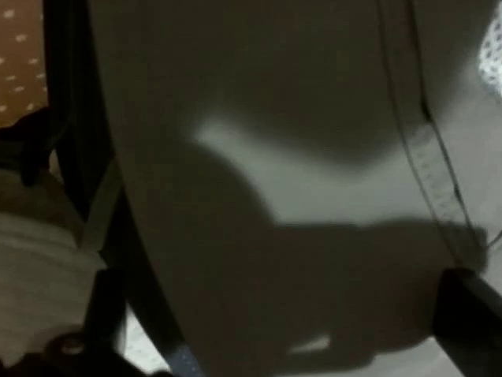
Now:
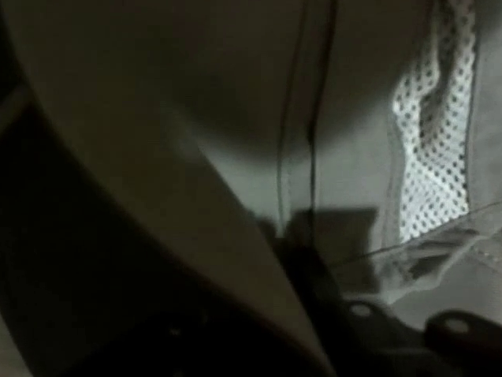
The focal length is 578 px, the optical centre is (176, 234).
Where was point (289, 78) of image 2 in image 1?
moved
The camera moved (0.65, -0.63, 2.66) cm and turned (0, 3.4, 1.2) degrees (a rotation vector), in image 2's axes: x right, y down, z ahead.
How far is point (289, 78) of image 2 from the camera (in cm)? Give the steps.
In image 1: it moved, so can't triangulate
Depth by eye ≈ 15.4 cm
